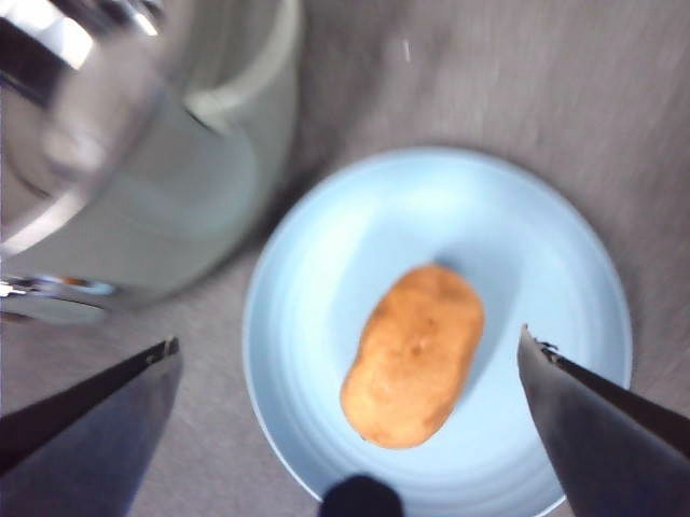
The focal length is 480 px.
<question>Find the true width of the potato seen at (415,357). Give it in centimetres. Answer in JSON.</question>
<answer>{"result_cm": 5.4}</answer>
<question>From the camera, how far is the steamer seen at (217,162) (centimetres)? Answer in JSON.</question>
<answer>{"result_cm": 22.6}</answer>
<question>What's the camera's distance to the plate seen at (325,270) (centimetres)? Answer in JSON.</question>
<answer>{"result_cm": 29.1}</answer>
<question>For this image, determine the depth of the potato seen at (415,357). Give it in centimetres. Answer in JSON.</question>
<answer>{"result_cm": 22.8}</answer>
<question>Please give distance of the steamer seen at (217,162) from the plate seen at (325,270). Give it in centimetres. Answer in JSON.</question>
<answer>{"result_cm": 9.5}</answer>
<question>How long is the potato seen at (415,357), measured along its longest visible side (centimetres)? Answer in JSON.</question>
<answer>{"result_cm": 9.4}</answer>
